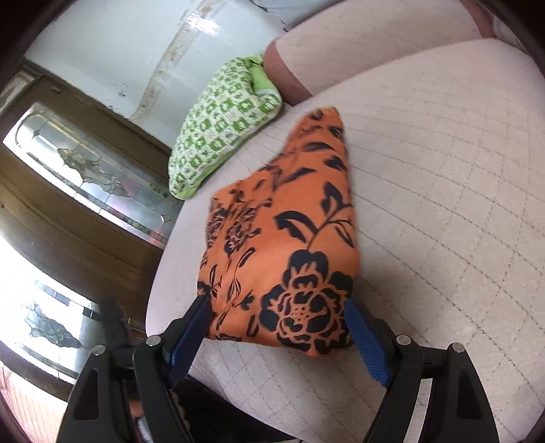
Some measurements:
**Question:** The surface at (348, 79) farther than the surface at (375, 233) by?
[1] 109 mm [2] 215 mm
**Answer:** 2

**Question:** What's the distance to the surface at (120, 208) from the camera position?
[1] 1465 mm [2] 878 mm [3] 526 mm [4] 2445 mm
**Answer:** 2

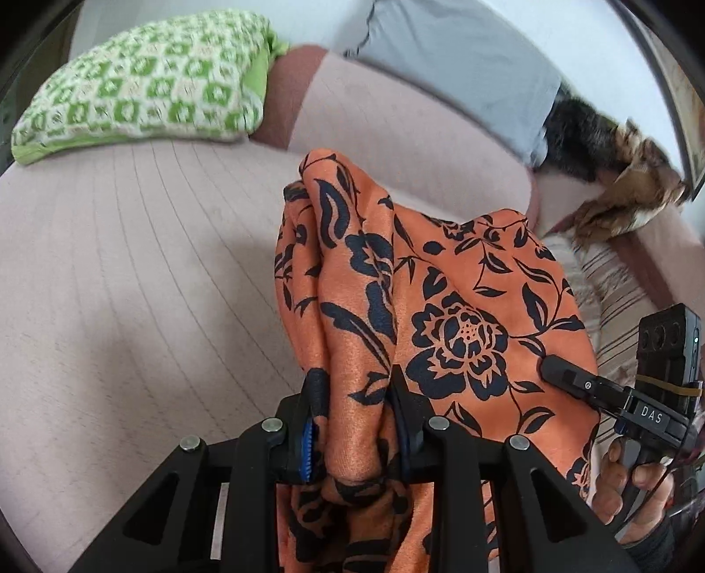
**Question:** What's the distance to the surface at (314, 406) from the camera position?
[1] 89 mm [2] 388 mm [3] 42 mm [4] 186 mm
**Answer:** 1

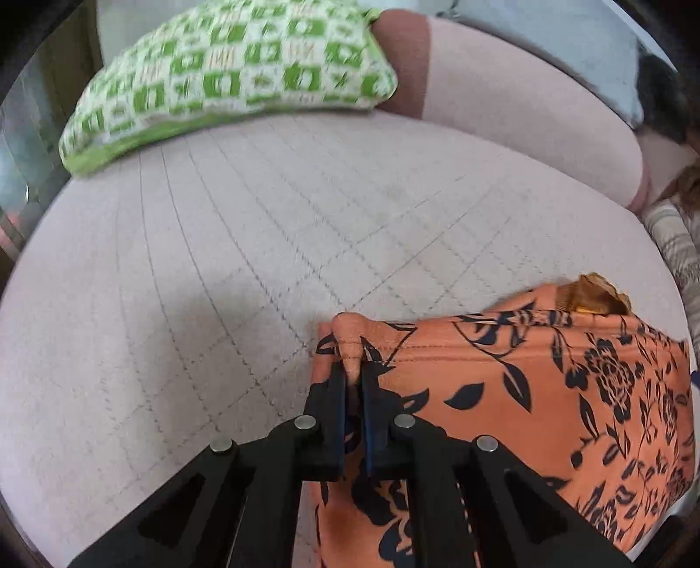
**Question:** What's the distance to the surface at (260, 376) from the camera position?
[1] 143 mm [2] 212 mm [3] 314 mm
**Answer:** 1

